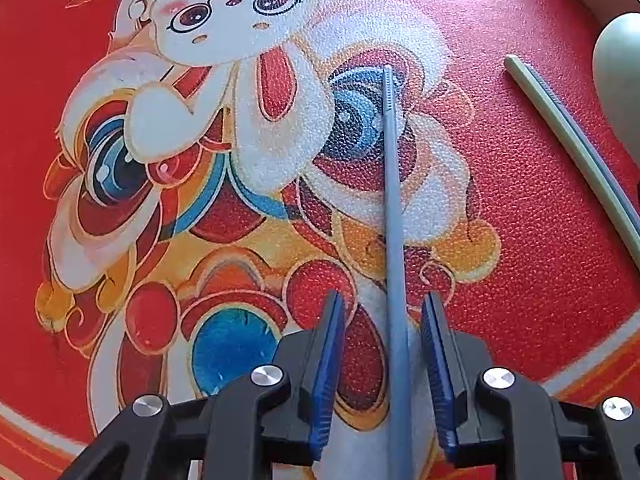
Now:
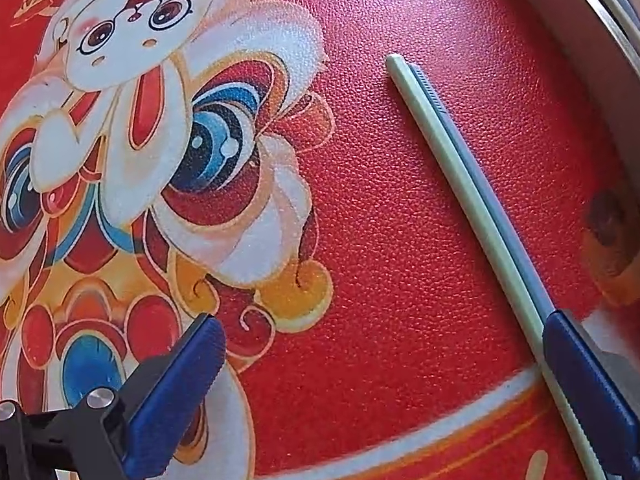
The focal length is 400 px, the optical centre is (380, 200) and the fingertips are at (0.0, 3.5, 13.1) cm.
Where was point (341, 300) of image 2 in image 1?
[508, 251]
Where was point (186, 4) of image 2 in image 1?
out of view
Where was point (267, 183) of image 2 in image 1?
[425, 154]
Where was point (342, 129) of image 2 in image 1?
[480, 112]
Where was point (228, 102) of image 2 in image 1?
[368, 83]
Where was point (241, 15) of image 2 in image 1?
[357, 9]
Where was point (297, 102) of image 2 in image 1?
[435, 88]
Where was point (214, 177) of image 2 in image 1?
[371, 147]
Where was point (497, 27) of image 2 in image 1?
[576, 37]
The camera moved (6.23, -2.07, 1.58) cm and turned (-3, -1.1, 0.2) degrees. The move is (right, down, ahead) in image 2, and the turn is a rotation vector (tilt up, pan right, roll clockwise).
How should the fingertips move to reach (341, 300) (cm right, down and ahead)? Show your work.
Match in image 1: (508, 251)
Lens distortion: small
Without the rotation = (508, 251) rotated by (3, 1.1, -0.2) degrees = (516, 230)
Shift in x = 516 - 341 = 175 px
Pixels from centre = 516 - 380 = 136 px
Depth = (focal length * move right - pixels from centre * move ahead) / shift = (400 * 6.23 - 136 * 1.58) / 175 = (2492 - 214.88) / 175 = 2277.12 / 175 = 13.0 cm
Right of the camera = (x - centre x) * depth / focal length = (341 - 380) * 13.0 / 400 = -1.3 cm
Down from the camera = (y - centre y) * depth / focal length = (300 - 200) * 13.0 / 400 = 3.2 cm
From the fingertips = (right, down, depth) - fingertips = (-1.3, 3.2, 13.0) - (0.0, 3.5, 13.1) = (-1.3, -0.3, -0.1) cm
Between the fingers? yes
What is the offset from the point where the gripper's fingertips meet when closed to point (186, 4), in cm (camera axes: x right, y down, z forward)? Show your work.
Match in image 1: out of view, so can't triangulate
Estimated depth: about 18.8 cm
Right of the camera: about -11.1 cm
Down from the camera: about -11.2 cm
From the fingertips = (right, down, depth) - fingertips = (-11.1, -11.2, 18.8) - (0.0, 3.5, 13.1) = (-11.1, -14.7, 5.7) cm
Between the fingers? no
